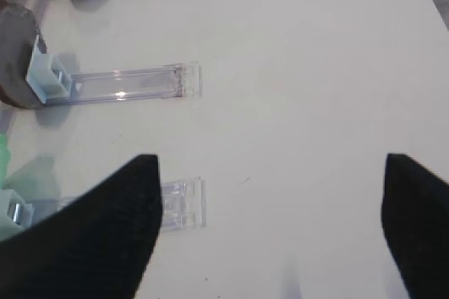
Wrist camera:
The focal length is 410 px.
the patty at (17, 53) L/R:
Left
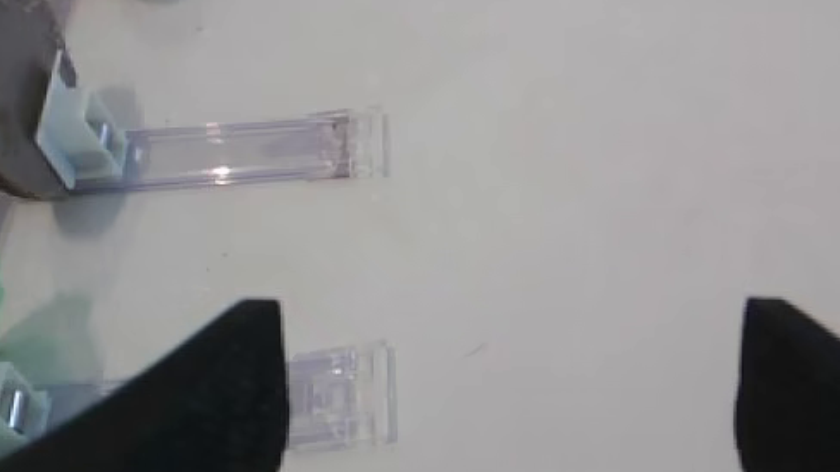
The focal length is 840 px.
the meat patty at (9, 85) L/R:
Left
